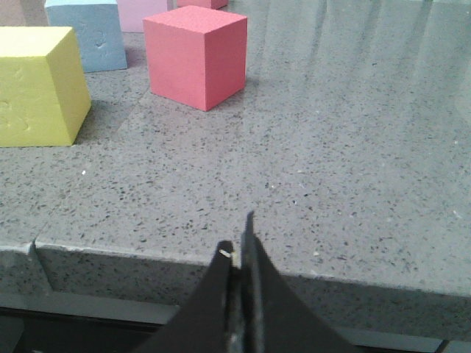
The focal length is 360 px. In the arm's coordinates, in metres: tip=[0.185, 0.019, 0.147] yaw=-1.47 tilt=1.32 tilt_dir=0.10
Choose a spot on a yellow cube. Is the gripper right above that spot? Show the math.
Yellow cube: pixel (37, 84)
Where the gripper would land: (242, 341)
Error right in the picture ≈ -0.120 m
Error up in the picture ≈ 0.132 m
Picture right, in the arm's axes = (cos(yaw), sin(yaw)) = (cos(-1.47), sin(-1.47)) = (0.101, -0.995)
Picture up, in the arm's axes = (-sin(yaw), cos(yaw)) = (0.995, 0.101)
Move = error right × picture right + error up × picture up = -0.120 × (0.101, -0.995) + 0.132 × (0.995, 0.101) = (0.119, 0.133) m
Goal = tip + move = (0.185, 0.019) + (0.119, 0.133) = (0.304, 0.152) m
Length of the move = √(0.119² + 0.133²) = 0.178 m
Lined up (within 0.02 m)? 0.178 ≥ 0.02, so no
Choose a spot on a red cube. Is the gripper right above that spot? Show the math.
Red cube: pixel (195, 55)
Where the gripper would land: (242, 341)
Error right in the picture ≈ -0.031 m
Error up in the picture ≈ 0.192 m
Picture right, in the arm's axes = (cos(yaw), sin(yaw)) = (cos(-1.47), sin(-1.47)) = (0.101, -0.995)
Picture up, in the arm's axes = (-sin(yaw), cos(yaw)) = (0.995, 0.101)
Move = error right × picture right + error up × picture up = -0.031 × (0.101, -0.995) + 0.192 × (0.995, 0.101) = (0.188, 0.050) m
Goal = tip + move = (0.185, 0.019) + (0.188, 0.050) = (0.373, 0.069) m
Length of the move = √(0.188² + 0.050²) = 0.195 m
Lined up (within 0.02 m)? 0.195 ≥ 0.02, so no
